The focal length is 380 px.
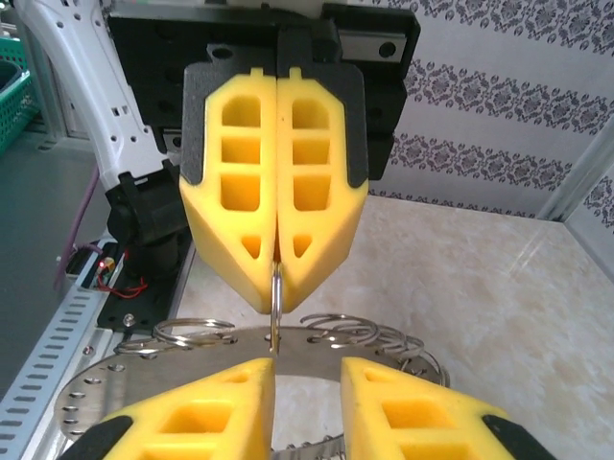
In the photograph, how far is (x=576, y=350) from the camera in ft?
1.700

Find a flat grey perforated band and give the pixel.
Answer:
[143, 369]

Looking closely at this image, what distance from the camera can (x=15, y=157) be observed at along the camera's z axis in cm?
60.6

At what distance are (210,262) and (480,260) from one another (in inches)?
24.13

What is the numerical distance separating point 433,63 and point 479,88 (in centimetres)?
10.1

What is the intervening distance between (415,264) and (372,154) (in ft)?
1.526

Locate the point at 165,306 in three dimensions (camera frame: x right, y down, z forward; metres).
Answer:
(-0.167, 0.085, 0.444)

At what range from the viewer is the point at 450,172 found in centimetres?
77.7

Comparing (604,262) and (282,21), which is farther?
(604,262)

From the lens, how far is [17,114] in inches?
24.78

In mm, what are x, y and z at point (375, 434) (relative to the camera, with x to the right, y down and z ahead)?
(11, 32, 59)

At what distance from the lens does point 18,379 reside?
35.9 cm

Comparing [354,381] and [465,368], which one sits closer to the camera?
[354,381]

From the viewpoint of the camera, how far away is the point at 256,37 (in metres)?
0.119

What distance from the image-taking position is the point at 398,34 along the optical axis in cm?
13.2

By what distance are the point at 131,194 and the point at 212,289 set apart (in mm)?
164

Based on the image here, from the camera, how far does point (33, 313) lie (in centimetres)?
41.2

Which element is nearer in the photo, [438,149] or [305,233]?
[305,233]
